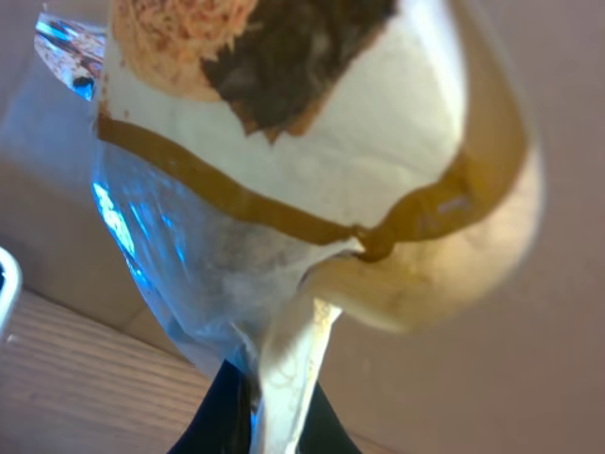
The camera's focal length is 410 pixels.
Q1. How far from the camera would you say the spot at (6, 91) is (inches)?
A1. 8.4 inches.

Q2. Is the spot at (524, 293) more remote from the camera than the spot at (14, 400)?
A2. Yes.

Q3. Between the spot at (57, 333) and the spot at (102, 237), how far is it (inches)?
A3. 3.9 inches.

